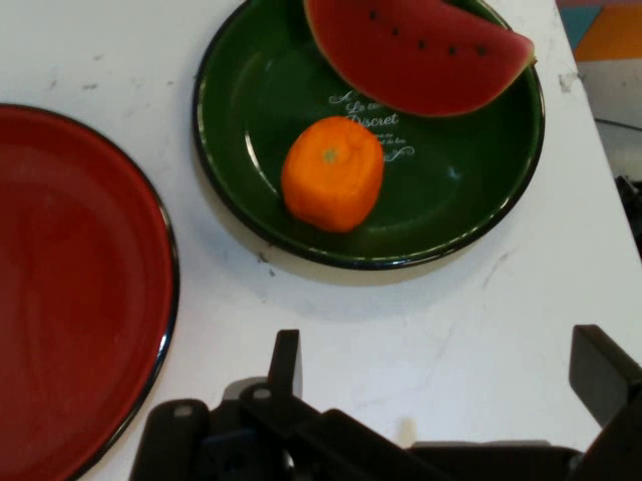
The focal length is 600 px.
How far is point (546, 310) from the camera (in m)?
0.374
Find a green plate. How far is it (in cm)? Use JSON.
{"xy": [451, 190], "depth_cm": 39.7}
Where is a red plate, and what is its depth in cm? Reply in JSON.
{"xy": [71, 281], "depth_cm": 36.6}
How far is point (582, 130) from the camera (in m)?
0.422
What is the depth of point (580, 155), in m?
0.414
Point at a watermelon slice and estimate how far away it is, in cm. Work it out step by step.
Position in the image: (417, 56)
Edge pixels: (326, 58), (534, 58)
Span in pixels = 534 − 326 = 208 px
Real span ≈ 13.3 cm
Distance = focal length × real span / span in pixels = 600 × 13.3 / 208 = 38.4 cm
